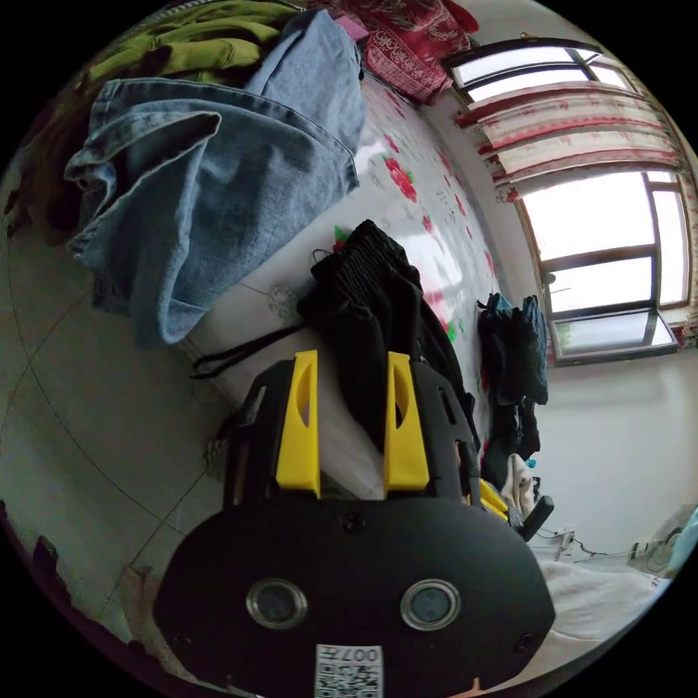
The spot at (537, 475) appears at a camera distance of 1.220 m.
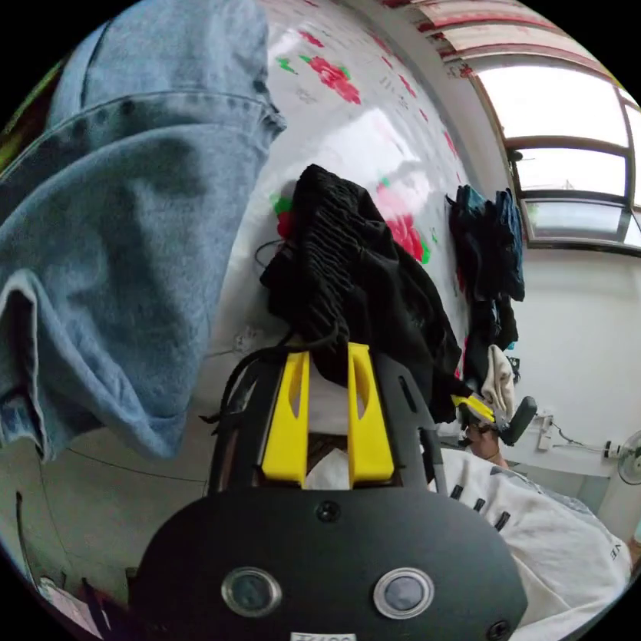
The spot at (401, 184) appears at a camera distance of 0.441 m.
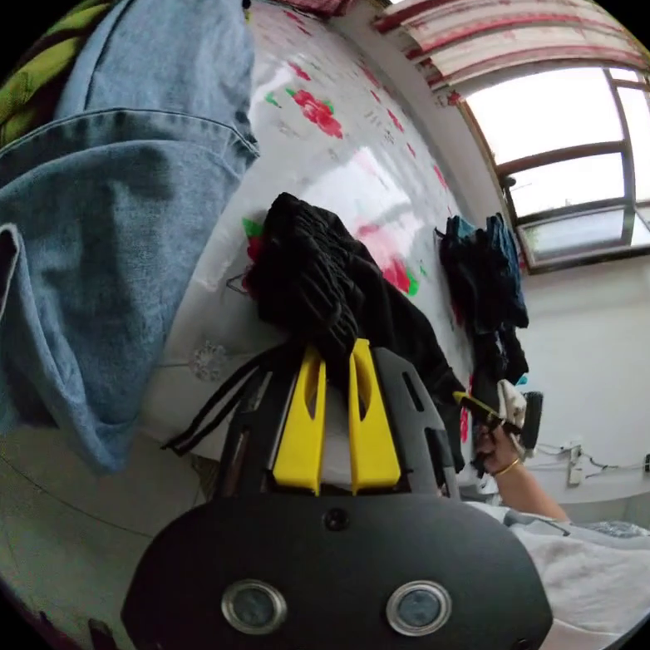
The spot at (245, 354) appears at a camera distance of 0.221 m.
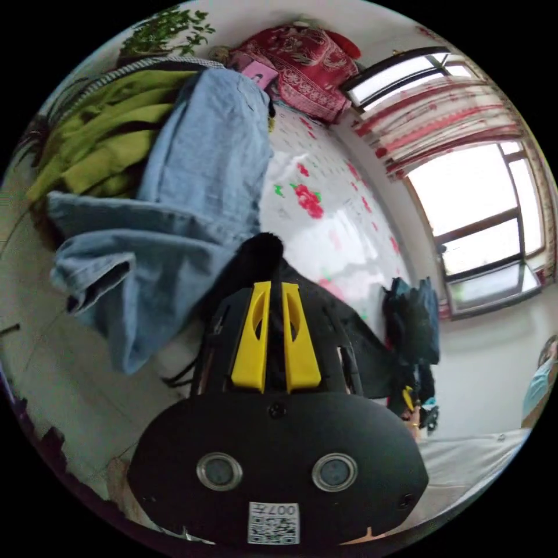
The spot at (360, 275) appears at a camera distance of 0.679 m.
